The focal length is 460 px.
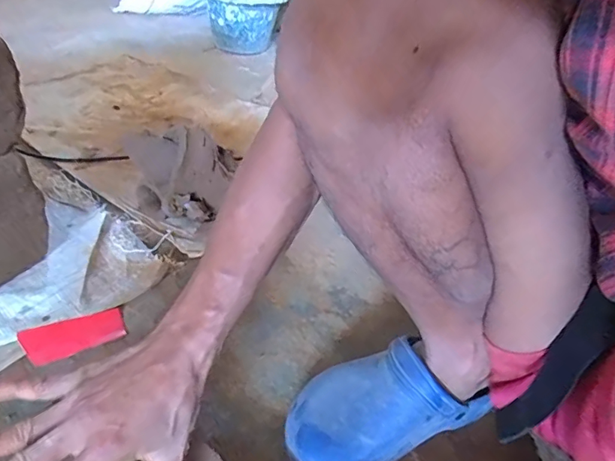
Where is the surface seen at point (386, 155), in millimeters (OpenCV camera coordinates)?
(41, -39, 237)

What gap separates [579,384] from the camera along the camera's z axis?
12.61 inches

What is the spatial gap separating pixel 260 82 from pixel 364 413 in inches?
35.36

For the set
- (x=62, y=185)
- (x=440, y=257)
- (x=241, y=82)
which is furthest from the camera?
(x=241, y=82)

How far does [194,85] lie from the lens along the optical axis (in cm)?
109.9

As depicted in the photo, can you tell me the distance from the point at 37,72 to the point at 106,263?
705mm

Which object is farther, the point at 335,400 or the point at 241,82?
the point at 241,82

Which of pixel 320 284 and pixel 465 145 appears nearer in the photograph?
pixel 465 145

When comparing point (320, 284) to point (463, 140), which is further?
point (320, 284)

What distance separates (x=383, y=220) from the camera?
28.1 cm

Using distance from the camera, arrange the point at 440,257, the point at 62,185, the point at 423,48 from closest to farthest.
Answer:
the point at 423,48 < the point at 440,257 < the point at 62,185

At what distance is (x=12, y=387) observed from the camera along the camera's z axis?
13.56 inches

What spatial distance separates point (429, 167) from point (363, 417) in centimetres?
29.4

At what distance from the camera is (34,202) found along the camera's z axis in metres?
0.55

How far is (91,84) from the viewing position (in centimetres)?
100.7

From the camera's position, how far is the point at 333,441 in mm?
425

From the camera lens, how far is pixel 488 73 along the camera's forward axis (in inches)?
8.00

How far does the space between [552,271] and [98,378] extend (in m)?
0.34

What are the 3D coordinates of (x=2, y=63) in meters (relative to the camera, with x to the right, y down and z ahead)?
(-0.295, -0.162, 0.430)

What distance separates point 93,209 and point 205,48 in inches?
29.68

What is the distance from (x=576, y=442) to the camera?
0.35m

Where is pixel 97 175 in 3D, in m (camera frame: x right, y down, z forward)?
(-0.366, -0.095, 0.778)

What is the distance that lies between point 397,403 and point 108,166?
25.01 inches
